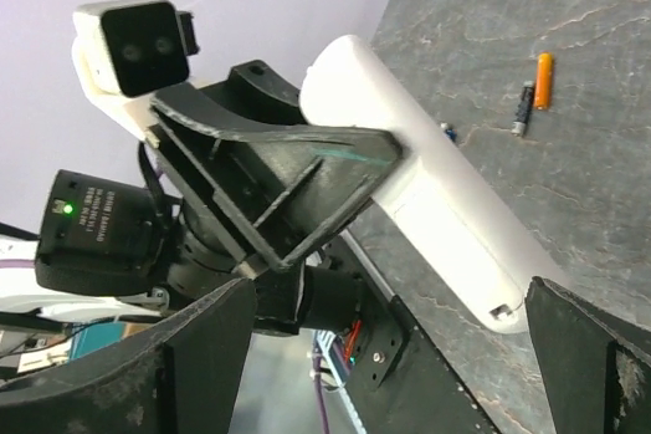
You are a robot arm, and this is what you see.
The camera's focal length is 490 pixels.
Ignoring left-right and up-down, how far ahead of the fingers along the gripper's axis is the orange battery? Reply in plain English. The remaining forward travel before the fingers are even with the orange battery is 24.8 cm.
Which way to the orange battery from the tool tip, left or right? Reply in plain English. In this image, the orange battery sits on the gripper's right.
